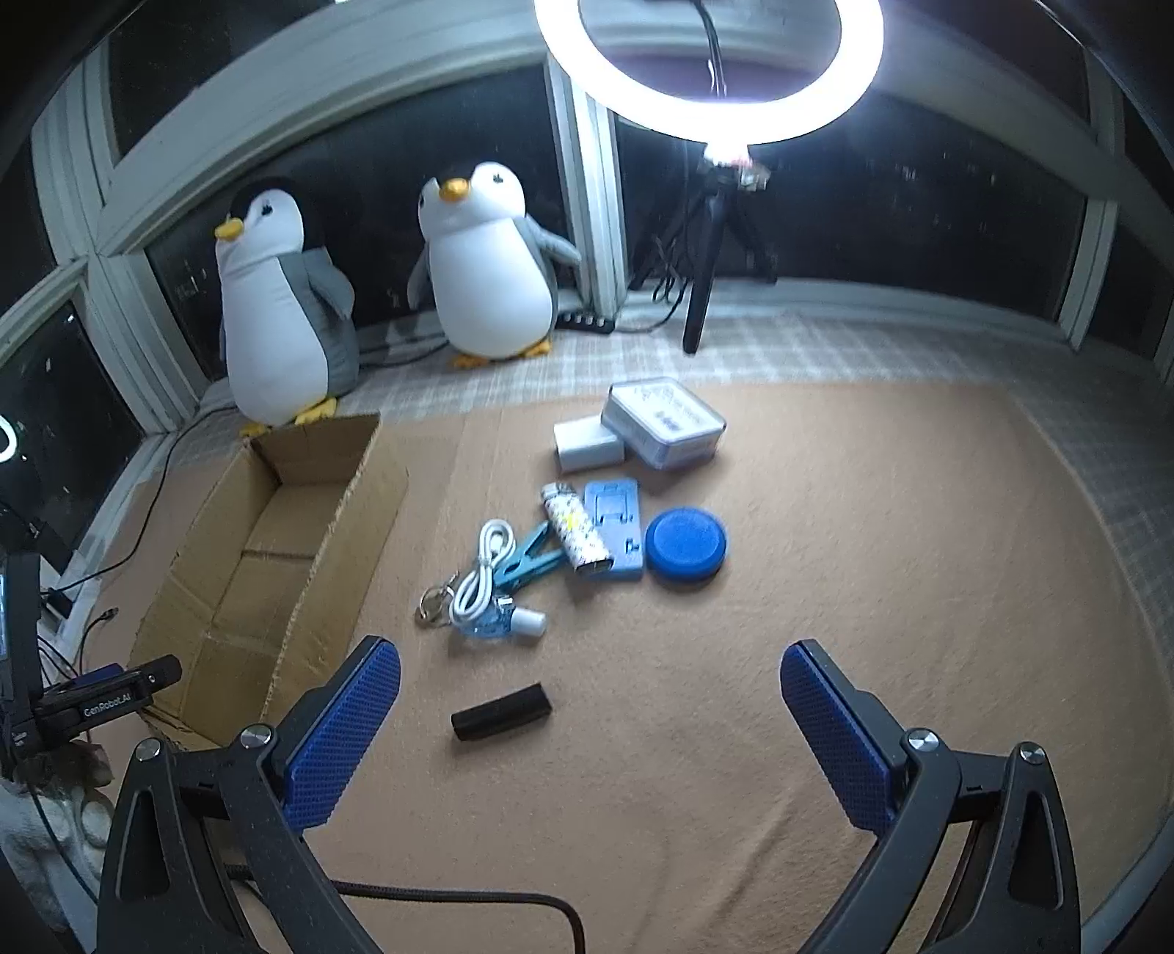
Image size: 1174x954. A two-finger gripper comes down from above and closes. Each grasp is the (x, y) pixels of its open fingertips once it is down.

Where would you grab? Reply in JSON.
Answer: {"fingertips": [[495, 687], [515, 749]]}

